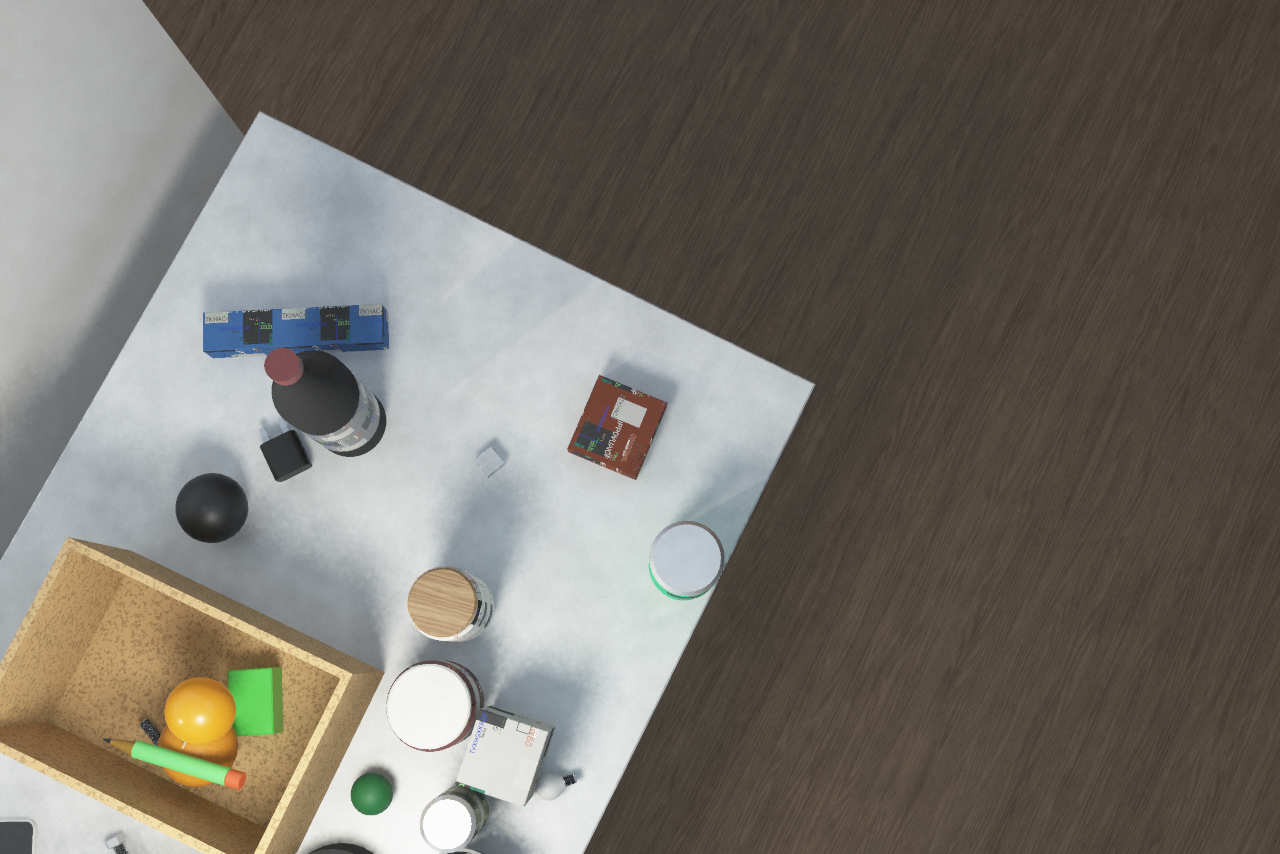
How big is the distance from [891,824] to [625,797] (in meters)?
0.38

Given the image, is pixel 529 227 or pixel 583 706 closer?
pixel 583 706

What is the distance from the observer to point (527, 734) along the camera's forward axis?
4.465 ft

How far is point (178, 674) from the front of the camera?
4.871 feet

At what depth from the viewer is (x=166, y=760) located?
1.35 metres

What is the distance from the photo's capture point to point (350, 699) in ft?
4.48

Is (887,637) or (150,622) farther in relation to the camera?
(887,637)

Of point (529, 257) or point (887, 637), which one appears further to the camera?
point (887, 637)

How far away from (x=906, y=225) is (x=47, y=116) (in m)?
1.28

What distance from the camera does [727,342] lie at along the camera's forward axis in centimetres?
154.5

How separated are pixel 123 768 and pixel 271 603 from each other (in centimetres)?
21.5

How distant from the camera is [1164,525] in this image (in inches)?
83.36

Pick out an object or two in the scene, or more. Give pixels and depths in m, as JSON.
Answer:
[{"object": "jar", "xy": [450, 604], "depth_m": 1.358}, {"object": "ball", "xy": [211, 508], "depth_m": 1.444}]

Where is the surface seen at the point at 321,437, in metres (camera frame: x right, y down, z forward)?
(-0.310, 0.010, 1.390)

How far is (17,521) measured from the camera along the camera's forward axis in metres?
1.71

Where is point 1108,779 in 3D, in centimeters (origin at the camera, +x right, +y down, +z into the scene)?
(67.5, 50.8, 205.8)

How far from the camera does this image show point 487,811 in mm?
1437

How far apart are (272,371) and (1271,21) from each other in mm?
1757
